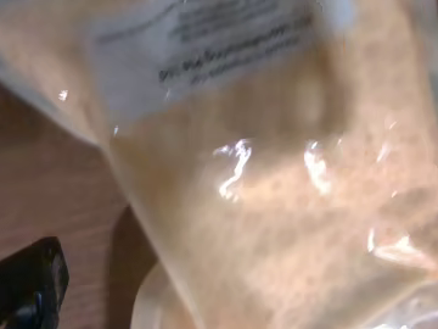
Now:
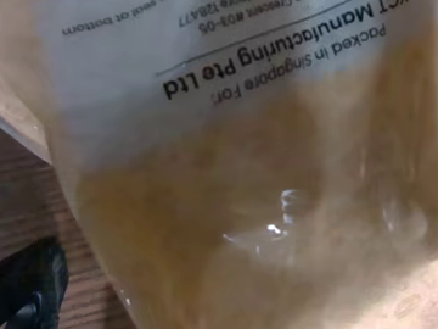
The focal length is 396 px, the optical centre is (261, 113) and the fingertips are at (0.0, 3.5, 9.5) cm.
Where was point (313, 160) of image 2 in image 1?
[254, 125]
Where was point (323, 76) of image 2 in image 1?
[260, 68]
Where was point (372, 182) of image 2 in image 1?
[297, 142]
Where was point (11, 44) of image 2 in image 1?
[61, 49]
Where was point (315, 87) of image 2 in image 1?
[255, 75]
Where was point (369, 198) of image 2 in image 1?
[296, 154]
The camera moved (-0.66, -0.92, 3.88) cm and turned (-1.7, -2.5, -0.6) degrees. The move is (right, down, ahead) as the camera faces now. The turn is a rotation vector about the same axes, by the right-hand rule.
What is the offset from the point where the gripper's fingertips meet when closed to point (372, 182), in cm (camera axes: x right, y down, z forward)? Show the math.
In image 1: (297, 142)
Lens distortion: small
Corrected for the turn = (297, 142) rotated by (1.7, 2.5, 0.6) degrees = (314, 131)
Disparity in x = 314 - 372 = -58 px
Pixels from centre = 314 - 261 = 53 px
Depth = (focal length × move right - pixels from centre × move ahead) / disparity = (396 × (-0.66) - 53 × 3.88) / (-58) = (-261.36 - 205.64) / (-58) = -467 / (-58) = 8.1 cm
Right of the camera = (x - centre x) × depth / focal length = (372 - 261) × 8.1 / 396 = 2.3 cm
Down from the camera = (y - centre y) × depth / focal length = (182 - 113) × 8.1 / 396 = 1.4 cm
From the fingertips = (right, down, depth) - fingertips = (2.3, 1.4, 8.1) - (0.0, 3.5, 9.5) = (2.3, -2.1, -1.4) cm
Is that point where the fingertips would close? no
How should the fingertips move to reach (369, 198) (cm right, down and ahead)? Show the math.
In image 1: (296, 154)
Lens distortion: small
Corrected for the turn = (296, 154) rotated by (1.7, 2.5, 0.6) degrees = (313, 143)
Disparity in x = 313 - 369 = -56 px
Pixels from centre = 313 - 261 = 52 px
Depth = (focal length × move right - pixels from centre × move ahead) / disparity = (396 × (-0.66) - 52 × 3.88) / (-56) = (-261.36 - 201.76) / (-56) = -463.12 / (-56) = 8.3 cm
Right of the camera = (x - centre x) × depth / focal length = (369 - 261) × 8.3 / 396 = 2.3 cm
Down from the camera = (y - centre y) × depth / focal length = (198 - 113) × 8.3 / 396 = 1.8 cm
From the fingertips = (right, down, depth) - fingertips = (2.3, 1.8, 8.3) - (0.0, 3.5, 9.5) = (2.3, -1.7, -1.2) cm
Is that point where the fingertips would close? no
